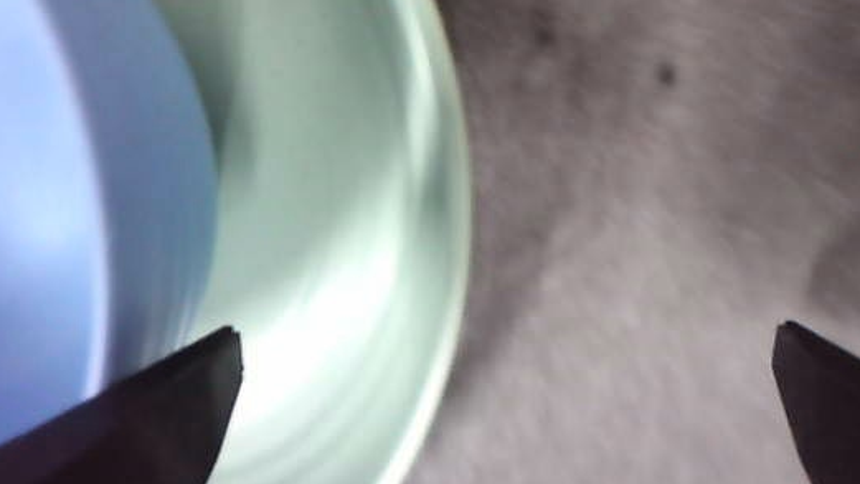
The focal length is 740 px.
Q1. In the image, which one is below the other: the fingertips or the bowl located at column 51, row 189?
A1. the fingertips

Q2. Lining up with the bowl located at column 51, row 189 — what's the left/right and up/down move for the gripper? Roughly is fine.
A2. 7 cm to the left, then 3 cm up

